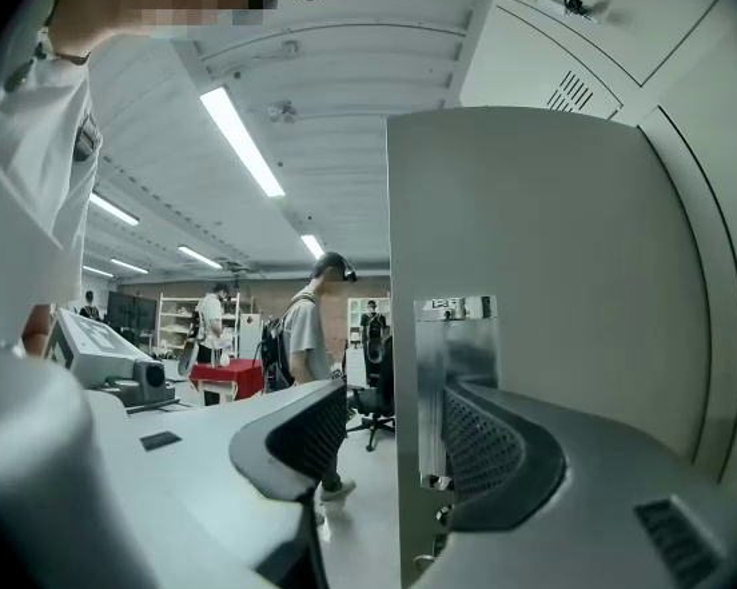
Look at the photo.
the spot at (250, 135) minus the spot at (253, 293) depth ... -352 centimeters.
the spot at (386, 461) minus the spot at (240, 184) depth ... -34 centimeters.
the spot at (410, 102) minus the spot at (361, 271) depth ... -360 centimeters.
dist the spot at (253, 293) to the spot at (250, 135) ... 416 centimeters.
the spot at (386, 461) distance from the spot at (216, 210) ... 388 centimeters.
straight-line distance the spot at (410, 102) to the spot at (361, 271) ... 376 centimeters.
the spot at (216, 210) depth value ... 253 centimeters.
